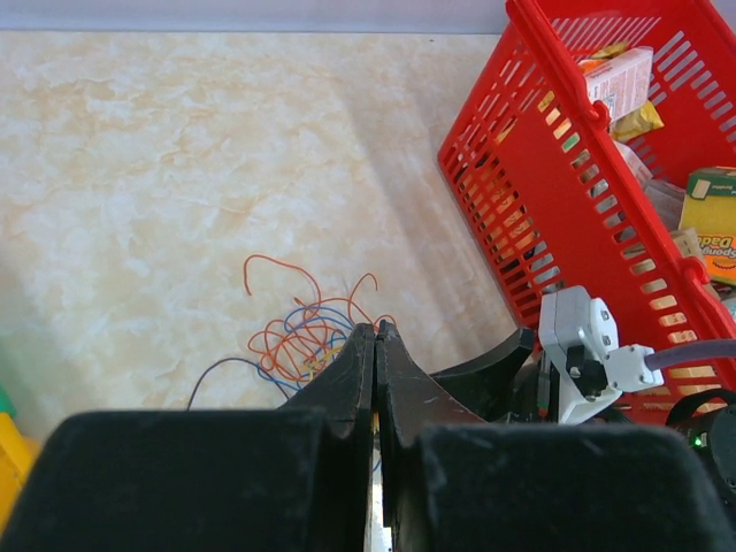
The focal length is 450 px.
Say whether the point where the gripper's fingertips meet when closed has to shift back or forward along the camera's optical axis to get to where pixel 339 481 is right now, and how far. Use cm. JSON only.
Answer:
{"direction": "back", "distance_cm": 9.9}

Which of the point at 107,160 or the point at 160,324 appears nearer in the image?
the point at 160,324

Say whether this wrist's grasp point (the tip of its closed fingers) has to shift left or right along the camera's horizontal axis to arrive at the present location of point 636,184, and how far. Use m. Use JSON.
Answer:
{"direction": "right", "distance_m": 0.211}

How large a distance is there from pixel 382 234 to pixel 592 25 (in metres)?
0.331

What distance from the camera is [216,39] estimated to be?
55.5 cm

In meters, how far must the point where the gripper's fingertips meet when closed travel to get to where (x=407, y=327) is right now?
0.361

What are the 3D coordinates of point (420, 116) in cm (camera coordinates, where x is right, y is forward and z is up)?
(6.5, 63.3, 22.6)

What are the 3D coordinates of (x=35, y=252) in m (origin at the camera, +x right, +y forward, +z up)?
(-0.304, 0.398, 0.022)

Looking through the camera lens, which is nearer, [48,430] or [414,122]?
[48,430]

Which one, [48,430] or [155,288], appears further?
[155,288]

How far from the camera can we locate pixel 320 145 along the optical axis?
1.816ft

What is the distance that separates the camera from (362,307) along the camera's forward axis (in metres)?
0.495

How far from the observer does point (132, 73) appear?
1.630ft

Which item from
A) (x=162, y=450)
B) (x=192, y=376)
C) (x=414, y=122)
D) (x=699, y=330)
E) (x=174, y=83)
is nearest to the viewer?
(x=162, y=450)

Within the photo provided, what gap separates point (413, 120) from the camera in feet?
2.056

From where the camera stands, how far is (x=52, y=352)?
14.80 inches

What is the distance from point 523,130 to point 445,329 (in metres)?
0.231

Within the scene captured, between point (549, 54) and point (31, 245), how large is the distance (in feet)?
1.600

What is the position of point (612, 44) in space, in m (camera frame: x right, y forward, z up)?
(0.295, 0.550, 0.288)

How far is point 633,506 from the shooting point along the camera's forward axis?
0.030 m

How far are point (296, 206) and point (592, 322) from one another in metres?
0.362

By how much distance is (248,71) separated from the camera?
55.4 centimetres

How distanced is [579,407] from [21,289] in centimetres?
44.5

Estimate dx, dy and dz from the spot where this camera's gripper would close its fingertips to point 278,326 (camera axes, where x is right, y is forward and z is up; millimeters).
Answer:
(-97, 305, -31)

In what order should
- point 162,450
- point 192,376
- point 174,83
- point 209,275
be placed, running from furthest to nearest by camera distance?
point 174,83 > point 209,275 > point 192,376 > point 162,450

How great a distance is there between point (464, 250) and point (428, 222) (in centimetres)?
5.8

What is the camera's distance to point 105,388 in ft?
1.248
